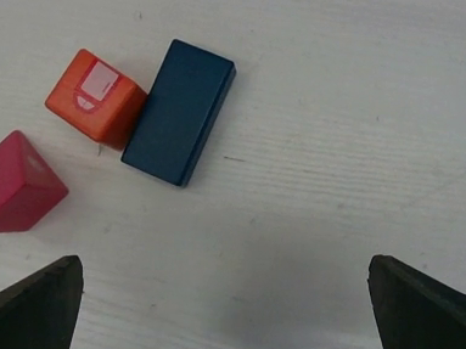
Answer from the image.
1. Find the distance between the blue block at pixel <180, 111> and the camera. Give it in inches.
8.1 in
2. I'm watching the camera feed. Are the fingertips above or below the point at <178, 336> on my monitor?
Above
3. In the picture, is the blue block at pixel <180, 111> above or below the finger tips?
Above
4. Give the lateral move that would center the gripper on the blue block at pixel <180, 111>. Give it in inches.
Left by 0.8 in
